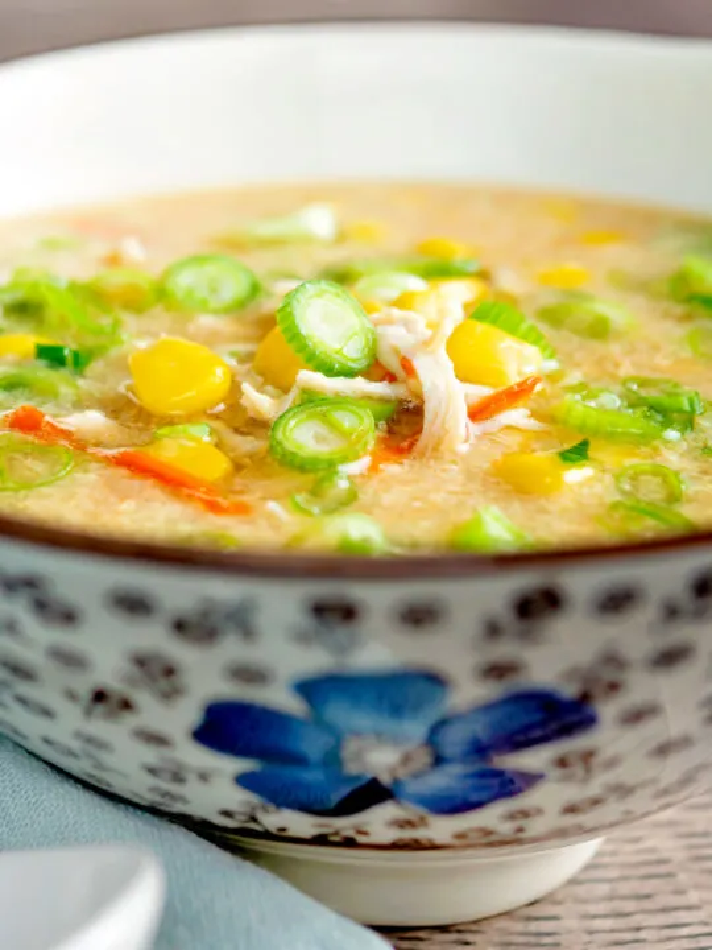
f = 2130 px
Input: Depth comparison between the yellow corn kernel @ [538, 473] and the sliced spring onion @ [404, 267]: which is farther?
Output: The sliced spring onion lies farther out.
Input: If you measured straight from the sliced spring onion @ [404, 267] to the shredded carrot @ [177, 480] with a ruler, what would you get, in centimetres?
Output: Close to 8.4 cm.
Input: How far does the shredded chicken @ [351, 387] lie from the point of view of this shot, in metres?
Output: Roughly 0.247 m.
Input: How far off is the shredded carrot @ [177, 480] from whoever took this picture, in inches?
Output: Looks like 9.2 in.
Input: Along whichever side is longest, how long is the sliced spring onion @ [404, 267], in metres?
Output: That's around 0.022 m.
